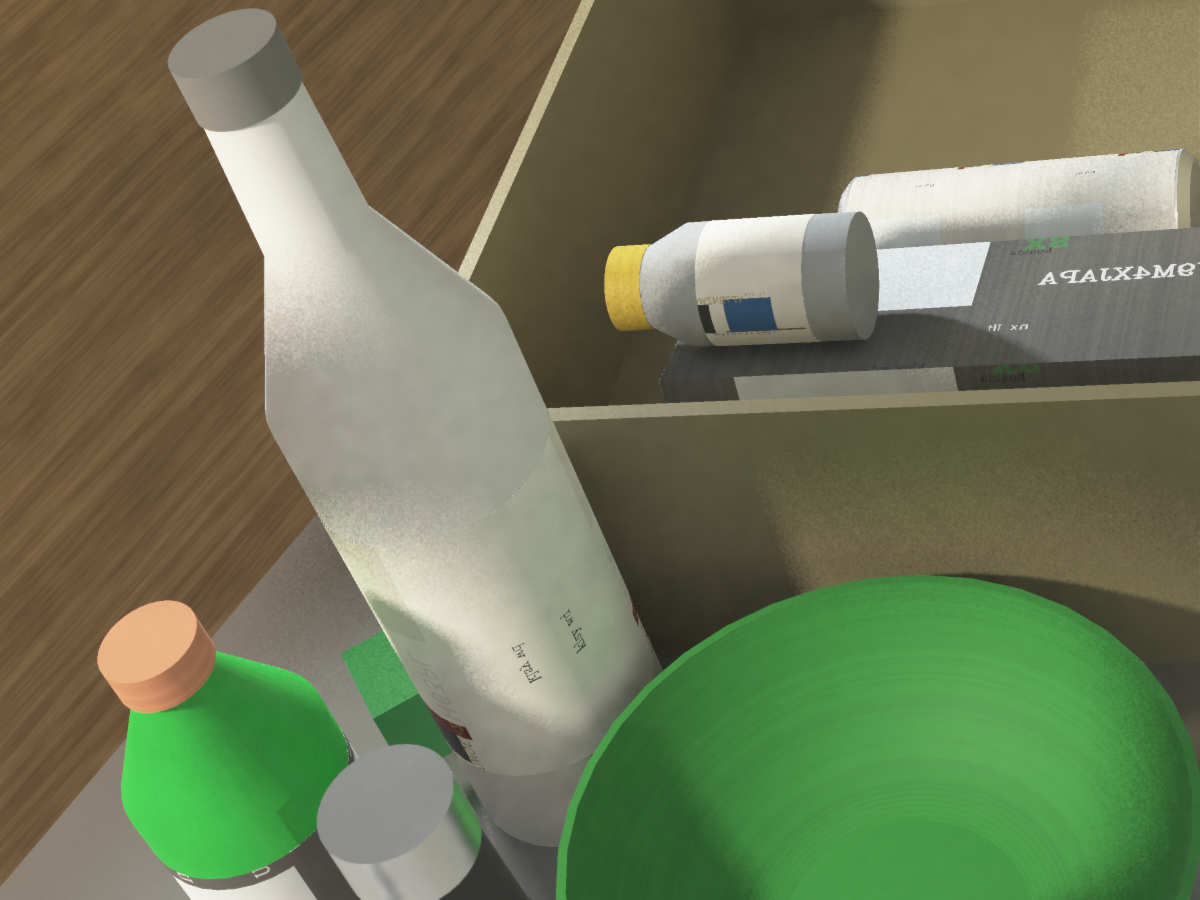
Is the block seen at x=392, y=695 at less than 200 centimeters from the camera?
yep
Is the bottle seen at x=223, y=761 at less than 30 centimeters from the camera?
nope
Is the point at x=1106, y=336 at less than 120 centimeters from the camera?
yep
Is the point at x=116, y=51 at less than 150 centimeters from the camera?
yep
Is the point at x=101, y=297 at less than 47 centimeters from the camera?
nope
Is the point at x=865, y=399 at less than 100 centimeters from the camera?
yep
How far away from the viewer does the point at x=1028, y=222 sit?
79.2 centimeters
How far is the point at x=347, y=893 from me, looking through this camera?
63.2 centimeters
